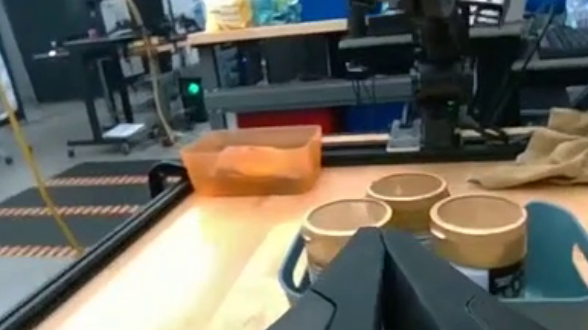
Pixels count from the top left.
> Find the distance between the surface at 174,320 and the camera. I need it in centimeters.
About 43.6 centimeters.
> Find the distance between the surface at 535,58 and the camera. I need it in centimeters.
About 117.7 centimeters.
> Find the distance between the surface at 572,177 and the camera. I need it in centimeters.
About 59.2 centimeters.
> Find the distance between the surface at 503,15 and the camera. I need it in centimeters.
About 52.6 centimeters.
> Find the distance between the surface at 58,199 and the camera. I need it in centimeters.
About 344.7 centimeters.
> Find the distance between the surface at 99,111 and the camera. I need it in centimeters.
About 521.5 centimeters.
